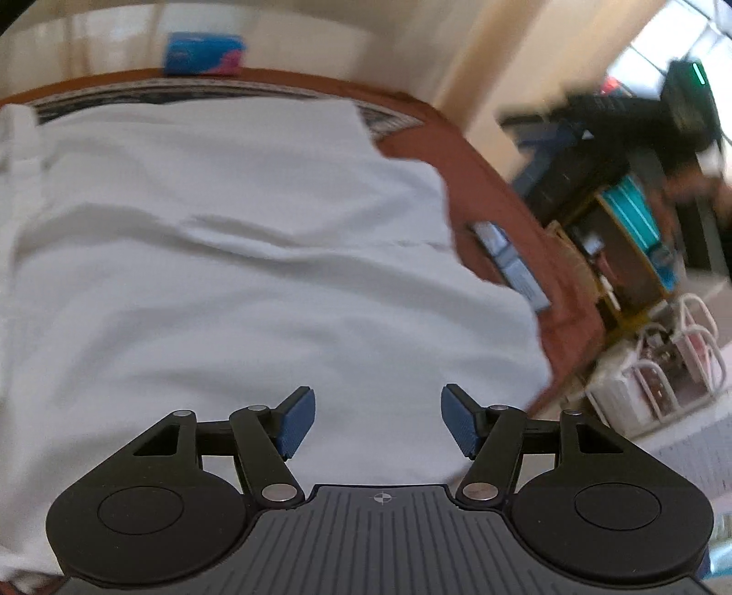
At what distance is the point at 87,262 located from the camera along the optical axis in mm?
169

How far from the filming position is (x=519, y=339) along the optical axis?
0.31m

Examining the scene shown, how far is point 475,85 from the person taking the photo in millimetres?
609

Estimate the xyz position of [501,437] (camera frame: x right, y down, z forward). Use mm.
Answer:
(31, 32, 79)

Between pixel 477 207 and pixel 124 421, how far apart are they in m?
0.46

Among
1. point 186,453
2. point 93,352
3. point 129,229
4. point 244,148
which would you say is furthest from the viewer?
point 244,148

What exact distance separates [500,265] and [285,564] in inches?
15.61

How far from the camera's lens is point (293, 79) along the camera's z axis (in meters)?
0.46

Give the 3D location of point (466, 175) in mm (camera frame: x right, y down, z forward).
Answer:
(140, -214, 503)

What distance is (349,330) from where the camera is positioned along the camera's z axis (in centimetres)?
24.2

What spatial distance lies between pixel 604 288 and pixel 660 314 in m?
0.32

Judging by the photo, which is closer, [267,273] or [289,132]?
[267,273]

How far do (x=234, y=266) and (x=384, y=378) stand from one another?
131mm

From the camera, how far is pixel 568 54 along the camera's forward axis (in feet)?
1.84

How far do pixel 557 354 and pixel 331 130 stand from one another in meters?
0.38

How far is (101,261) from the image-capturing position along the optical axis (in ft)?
0.57

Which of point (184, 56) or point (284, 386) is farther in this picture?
point (184, 56)

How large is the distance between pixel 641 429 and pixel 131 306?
5.248ft

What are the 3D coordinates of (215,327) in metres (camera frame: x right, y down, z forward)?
(-0.102, 0.011, 0.196)

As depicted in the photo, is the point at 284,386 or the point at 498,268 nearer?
the point at 284,386

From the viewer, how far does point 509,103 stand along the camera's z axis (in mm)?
660

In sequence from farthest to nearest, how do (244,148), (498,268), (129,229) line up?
(498,268) > (244,148) > (129,229)

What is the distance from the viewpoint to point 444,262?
0.32 meters
